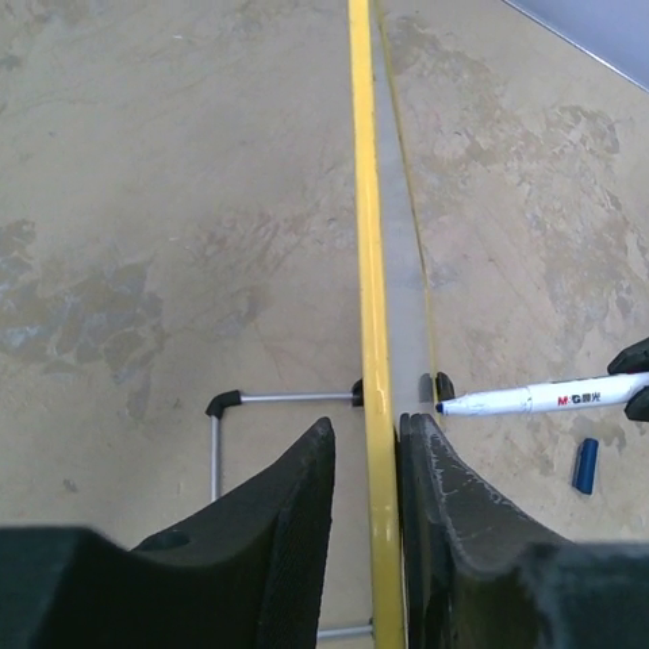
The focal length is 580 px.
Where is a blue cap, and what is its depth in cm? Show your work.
Position in the image: (586, 453)
Endpoints: (581, 492), (590, 438)
Size in pixels = sqrt((590 - 581)**2 + (492 - 438)**2) = 55 px
Real size ~ 4.1 cm
Depth = focal length * real size / size in pixels = 580 * 4.1 / 55 = 43.2 cm
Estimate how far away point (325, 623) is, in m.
0.358
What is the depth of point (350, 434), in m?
0.413
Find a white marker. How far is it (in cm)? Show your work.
Position in the image: (606, 391)
Endpoints: (438, 410), (648, 385)
Size in pixels = sqrt((648 - 438)**2 + (410 - 385)**2) = 211 px
Real size ~ 7.0 cm
Depth = focal length * real size / size in pixels = 580 * 7.0 / 211 = 19.2 cm
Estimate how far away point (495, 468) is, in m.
0.426
